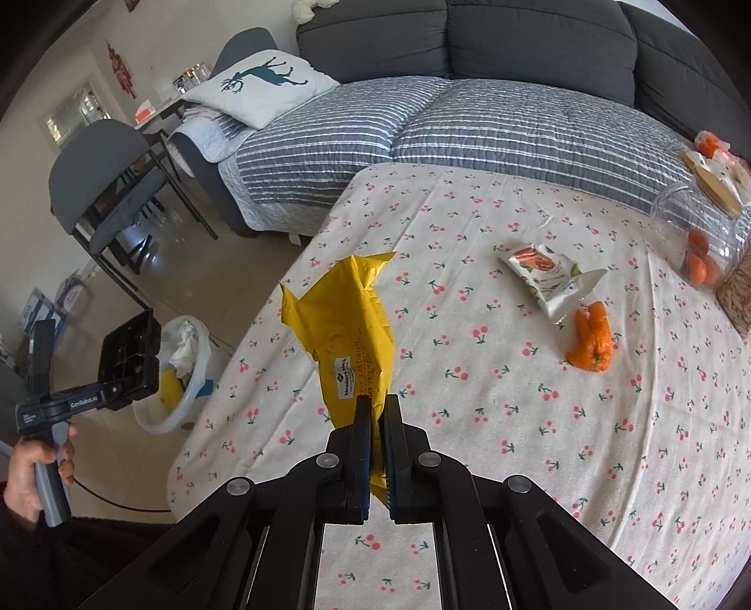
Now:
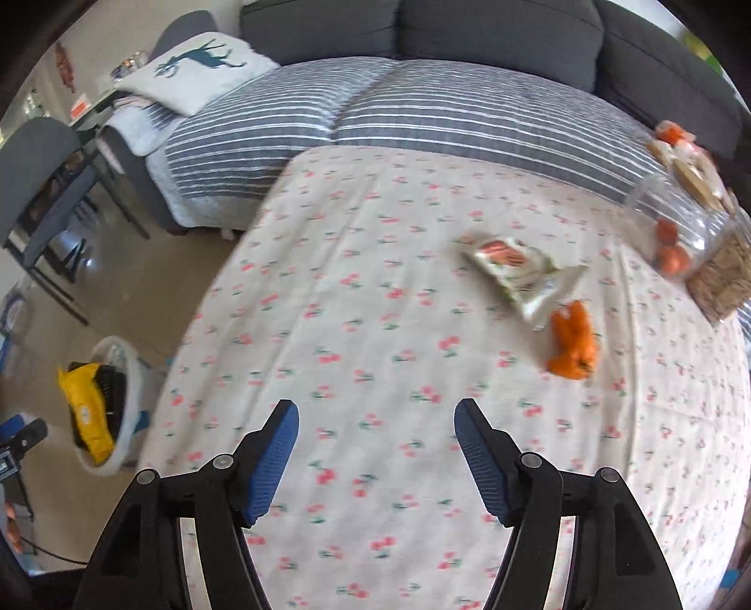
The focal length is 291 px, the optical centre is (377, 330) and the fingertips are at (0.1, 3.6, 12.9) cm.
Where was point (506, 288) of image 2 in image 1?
[533, 288]
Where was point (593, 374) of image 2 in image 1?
[609, 369]
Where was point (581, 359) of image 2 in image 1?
[595, 351]
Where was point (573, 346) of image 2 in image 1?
[589, 340]
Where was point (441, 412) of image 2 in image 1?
[468, 388]
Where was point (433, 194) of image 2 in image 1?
[477, 207]
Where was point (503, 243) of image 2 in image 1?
[534, 250]
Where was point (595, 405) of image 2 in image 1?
[611, 398]
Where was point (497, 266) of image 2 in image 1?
[527, 269]
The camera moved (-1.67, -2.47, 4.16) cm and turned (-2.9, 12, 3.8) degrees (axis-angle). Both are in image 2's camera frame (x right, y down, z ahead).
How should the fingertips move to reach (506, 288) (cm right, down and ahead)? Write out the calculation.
Same point in image 1: (533, 288)
Lens distortion: too large to triangulate
Estimated depth ≈ 21.3 cm
Right of the camera ≈ 10.3 cm
Down from the camera ≈ -3.3 cm
Offset = (right, down, depth) - fingertips = (10.3, -3.3, 21.3) - (0.1, 3.6, 12.9) = (10.2, -6.9, 8.4) cm
Between the fingers? no
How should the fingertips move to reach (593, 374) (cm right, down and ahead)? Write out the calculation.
Same point in image 1: (609, 369)
Lens distortion: too large to triangulate
Estimated depth ≈ 18.7 cm
Right of the camera ≈ 17.6 cm
Down from the camera ≈ 3.6 cm
Offset = (right, down, depth) - fingertips = (17.6, 3.6, 18.7) - (0.1, 3.6, 12.9) = (17.5, 0.0, 5.8) cm
Between the fingers? no
